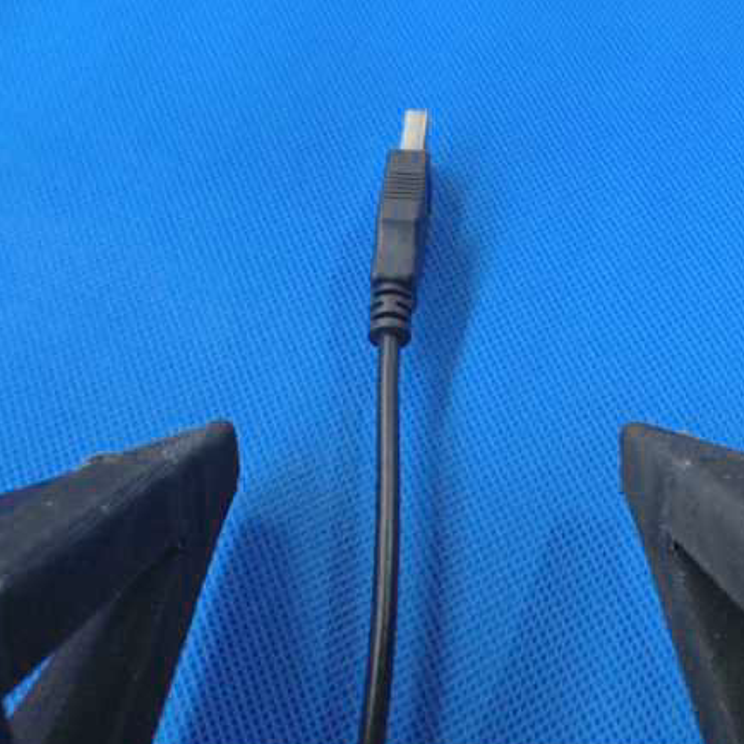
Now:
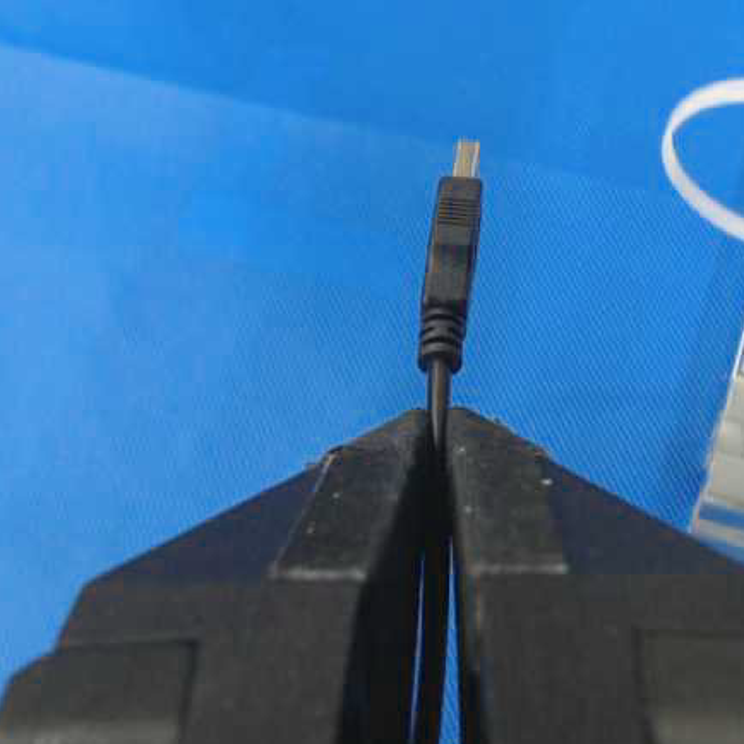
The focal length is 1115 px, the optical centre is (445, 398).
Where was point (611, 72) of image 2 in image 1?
out of view
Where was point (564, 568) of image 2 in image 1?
on the gripper
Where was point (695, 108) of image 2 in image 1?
out of view
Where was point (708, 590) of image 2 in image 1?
on the gripper
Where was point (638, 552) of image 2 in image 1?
on the gripper
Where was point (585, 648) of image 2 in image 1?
on the gripper
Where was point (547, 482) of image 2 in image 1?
on the gripper
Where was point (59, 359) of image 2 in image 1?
out of view
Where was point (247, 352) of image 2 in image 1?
out of view
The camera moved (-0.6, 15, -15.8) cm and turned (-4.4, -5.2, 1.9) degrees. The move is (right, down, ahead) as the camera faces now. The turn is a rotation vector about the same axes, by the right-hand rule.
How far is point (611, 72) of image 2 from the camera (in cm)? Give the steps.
Same point in image 1: out of view, so can't triangulate
Estimated depth ≈ 30.3 cm
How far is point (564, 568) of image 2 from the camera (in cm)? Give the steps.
Same point in image 1: it moves with the camera, so can't triangulate
Estimated depth ≈ 8.4 cm
